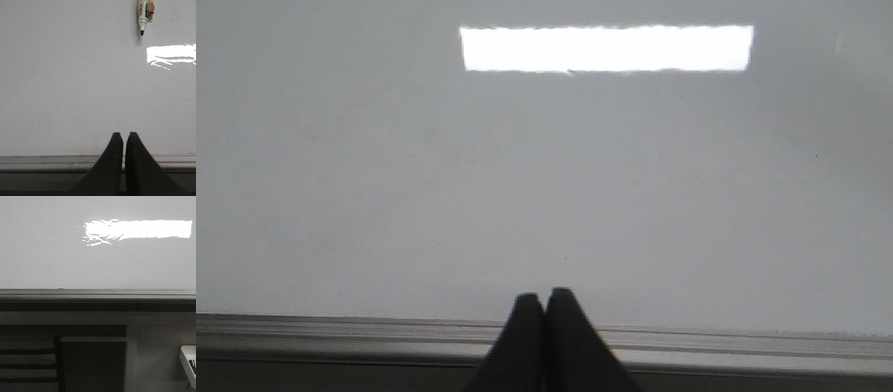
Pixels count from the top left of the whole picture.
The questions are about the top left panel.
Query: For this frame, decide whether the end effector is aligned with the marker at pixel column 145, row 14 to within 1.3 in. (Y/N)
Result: N
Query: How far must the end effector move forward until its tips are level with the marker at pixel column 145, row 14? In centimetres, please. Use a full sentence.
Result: In the pointing direction, the distance still to close between the jaws and the marker at pixel column 145, row 14 is 26 cm.
